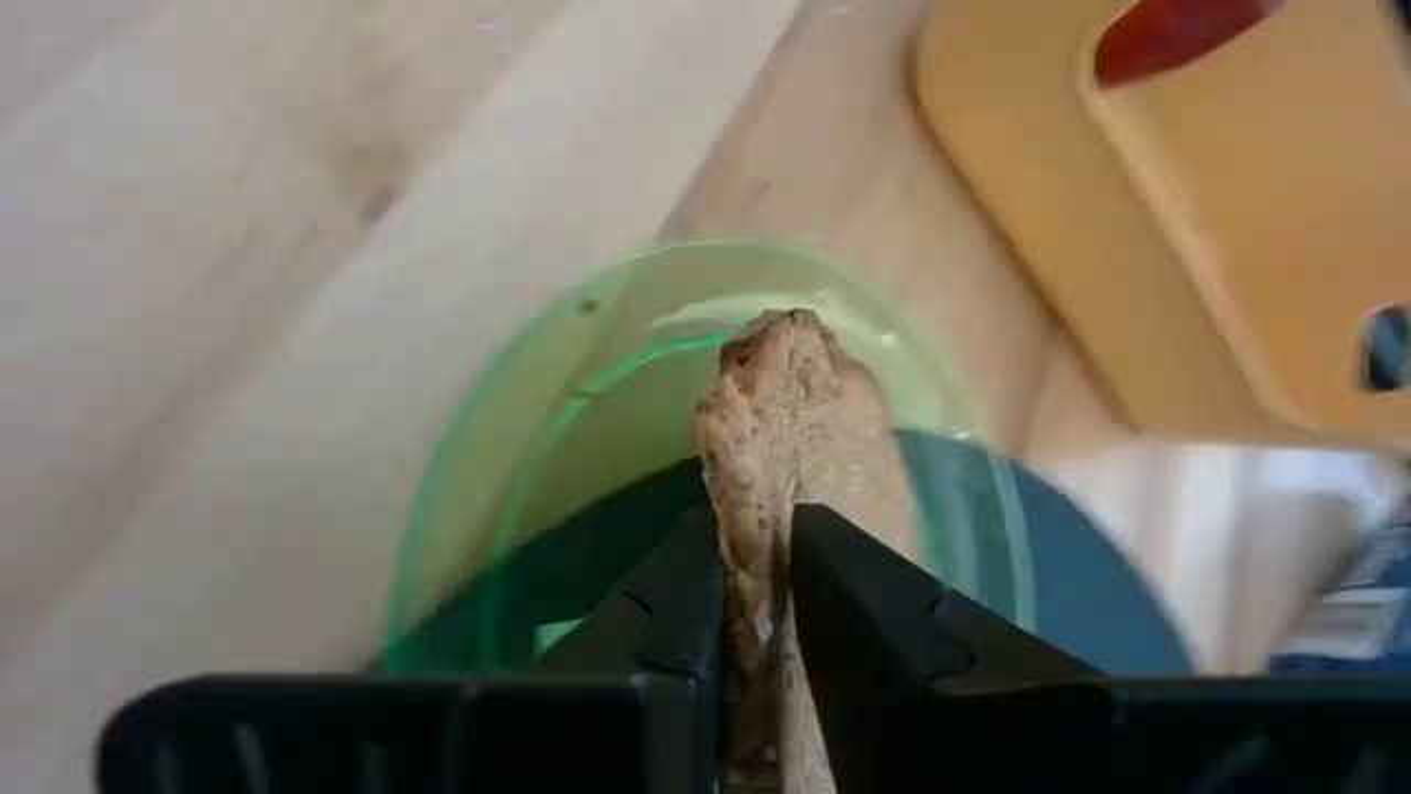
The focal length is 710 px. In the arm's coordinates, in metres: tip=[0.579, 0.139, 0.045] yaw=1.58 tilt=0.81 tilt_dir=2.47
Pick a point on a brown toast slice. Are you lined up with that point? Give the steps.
Brown toast slice: pixel (777, 442)
Going straight down, the gripper lands at: (769, 524)
Offset right in the picture ≈ 0.001 m
Offset up in the picture ≈ 0.013 m
Picture right, in the arm's axes = (cos(yaw), sin(yaw)) = (cos(1.58), sin(1.58)) = (-0.009, 1.000)
Picture up, in the arm's axes = (-sin(yaw), cos(yaw)) = (-1.000, -0.009)
Move = offset right × picture right + offset up × picture up = 0.001 × (-0.009, 1.000) + 0.013 × (-1.000, -0.009) = (-0.013, 0.001) m
Goal = tip + move = (0.579, 0.139) + (-0.013, 0.001) = (0.566, 0.140) m
Length of the move = √((-0.013)² + 0.001²) = 0.013 m
Lined up (within 0.02 m)? 0.013 < 0.02, so yes
